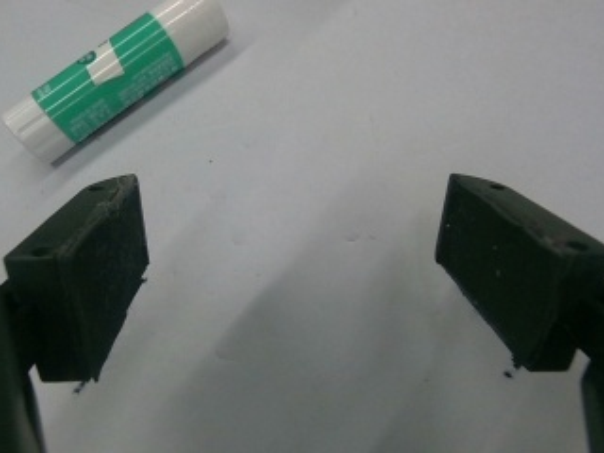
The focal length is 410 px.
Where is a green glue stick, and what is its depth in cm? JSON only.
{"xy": [155, 46], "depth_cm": 16.1}
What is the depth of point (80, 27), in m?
0.226
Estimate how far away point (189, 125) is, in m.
0.165
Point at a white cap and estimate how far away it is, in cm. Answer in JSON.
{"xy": [46, 140], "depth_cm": 15.7}
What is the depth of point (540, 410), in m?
0.091
